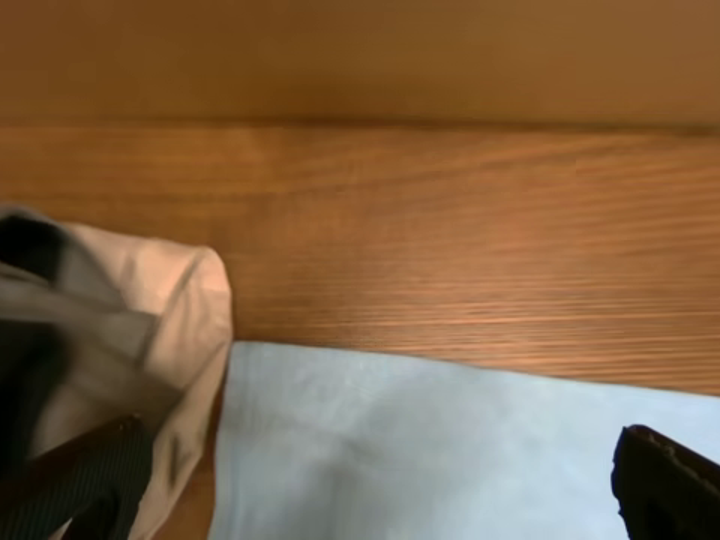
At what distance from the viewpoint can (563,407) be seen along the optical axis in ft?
0.842

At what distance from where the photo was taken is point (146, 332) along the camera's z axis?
0.737 feet

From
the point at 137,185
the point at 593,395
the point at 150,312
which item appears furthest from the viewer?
the point at 137,185

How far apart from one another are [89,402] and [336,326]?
12.3 cm

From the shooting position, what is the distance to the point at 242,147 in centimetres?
29.6

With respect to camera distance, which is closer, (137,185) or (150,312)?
(150,312)

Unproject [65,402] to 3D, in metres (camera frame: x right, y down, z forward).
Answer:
(-0.102, 0.046, 0.174)

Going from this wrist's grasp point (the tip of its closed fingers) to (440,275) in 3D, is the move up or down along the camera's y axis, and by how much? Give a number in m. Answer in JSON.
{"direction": "up", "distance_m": 0.031}

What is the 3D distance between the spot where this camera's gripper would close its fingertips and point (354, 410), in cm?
16.7

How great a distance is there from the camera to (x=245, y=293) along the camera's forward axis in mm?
274

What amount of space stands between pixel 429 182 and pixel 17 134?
9.73 inches

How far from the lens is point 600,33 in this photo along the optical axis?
22.3 cm

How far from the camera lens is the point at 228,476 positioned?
25.0 cm

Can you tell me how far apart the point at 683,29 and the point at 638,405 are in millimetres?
191

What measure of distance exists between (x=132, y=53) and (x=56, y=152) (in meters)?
0.097

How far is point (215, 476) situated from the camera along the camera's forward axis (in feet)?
0.820

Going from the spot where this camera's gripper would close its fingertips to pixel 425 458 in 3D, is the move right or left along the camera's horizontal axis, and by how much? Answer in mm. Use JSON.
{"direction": "right", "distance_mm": 30}

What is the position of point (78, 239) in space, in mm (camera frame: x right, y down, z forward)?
(-133, -15, 238)

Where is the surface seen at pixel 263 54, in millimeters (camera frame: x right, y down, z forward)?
(-47, -104, 238)

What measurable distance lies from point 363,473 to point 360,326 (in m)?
0.076

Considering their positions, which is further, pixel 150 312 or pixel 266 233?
pixel 266 233

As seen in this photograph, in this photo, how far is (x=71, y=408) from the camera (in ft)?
0.577

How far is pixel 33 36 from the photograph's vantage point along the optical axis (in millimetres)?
228

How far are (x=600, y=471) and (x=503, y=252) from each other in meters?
0.128

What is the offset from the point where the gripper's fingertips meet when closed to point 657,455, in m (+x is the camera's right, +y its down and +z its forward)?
(0.046, -0.003, -0.016)

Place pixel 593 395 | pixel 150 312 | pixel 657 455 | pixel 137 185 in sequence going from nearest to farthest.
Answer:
pixel 657 455 < pixel 150 312 < pixel 593 395 < pixel 137 185
